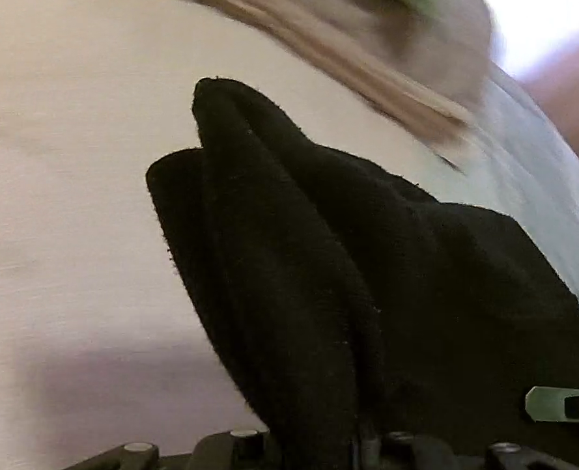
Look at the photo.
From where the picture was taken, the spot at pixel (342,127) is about 64.4 cm away.
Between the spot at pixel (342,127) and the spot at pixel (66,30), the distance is 37.4 cm.
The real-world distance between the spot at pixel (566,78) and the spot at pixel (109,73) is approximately 184.8 cm.
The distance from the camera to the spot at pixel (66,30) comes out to 46.0 cm.
